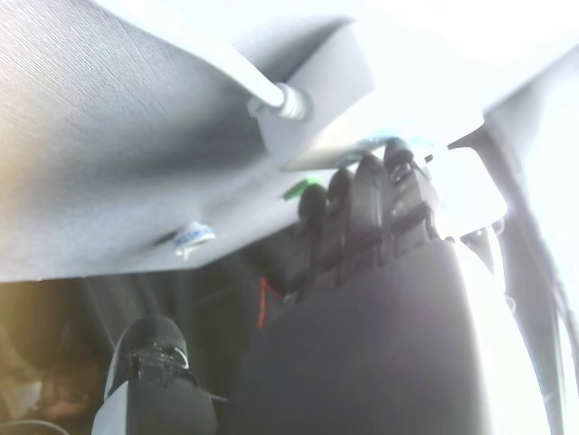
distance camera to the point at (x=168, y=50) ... 98 millimeters
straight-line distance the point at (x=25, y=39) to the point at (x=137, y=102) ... 41 millimeters
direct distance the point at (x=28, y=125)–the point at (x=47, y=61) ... 29 millimeters
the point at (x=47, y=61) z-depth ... 81 millimeters
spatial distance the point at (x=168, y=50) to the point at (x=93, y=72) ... 24 millimeters
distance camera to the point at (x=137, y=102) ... 113 millimeters
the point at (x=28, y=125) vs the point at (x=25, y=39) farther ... The point at (x=28, y=125)
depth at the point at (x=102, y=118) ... 111 millimeters
